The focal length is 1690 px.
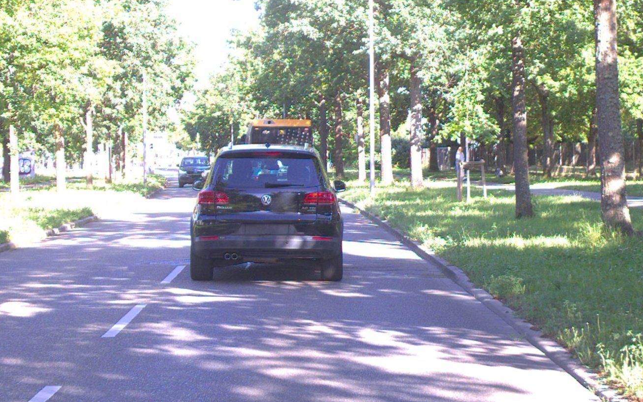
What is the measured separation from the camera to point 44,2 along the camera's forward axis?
133 feet

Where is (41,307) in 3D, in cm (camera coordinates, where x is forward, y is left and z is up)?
(1740, 288, -108)

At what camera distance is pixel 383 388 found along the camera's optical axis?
11.1 metres

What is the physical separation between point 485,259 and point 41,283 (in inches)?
218

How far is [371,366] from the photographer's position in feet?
40.1

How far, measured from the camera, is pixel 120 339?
14.0 metres

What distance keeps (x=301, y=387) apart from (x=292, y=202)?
8116 millimetres

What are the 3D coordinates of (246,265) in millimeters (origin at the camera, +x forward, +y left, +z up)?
(19840, 874, -746)

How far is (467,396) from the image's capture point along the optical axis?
10930mm

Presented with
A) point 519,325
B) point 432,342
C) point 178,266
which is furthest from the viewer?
point 178,266

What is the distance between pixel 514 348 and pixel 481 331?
4.69 ft

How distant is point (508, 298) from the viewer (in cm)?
1754

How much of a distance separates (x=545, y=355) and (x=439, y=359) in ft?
2.82

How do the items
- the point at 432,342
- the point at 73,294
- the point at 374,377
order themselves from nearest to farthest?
1. the point at 374,377
2. the point at 432,342
3. the point at 73,294

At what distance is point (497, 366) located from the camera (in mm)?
12306

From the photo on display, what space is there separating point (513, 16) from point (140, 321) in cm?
1916

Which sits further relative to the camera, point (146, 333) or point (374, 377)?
point (146, 333)

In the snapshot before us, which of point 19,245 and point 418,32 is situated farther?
point 418,32

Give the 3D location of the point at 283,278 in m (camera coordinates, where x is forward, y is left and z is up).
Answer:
(20.76, 0.47, -0.95)

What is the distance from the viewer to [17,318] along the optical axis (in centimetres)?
1612

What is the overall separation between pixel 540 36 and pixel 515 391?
69.2ft

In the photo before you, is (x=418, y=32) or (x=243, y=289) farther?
(x=418, y=32)

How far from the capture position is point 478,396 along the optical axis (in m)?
10.7
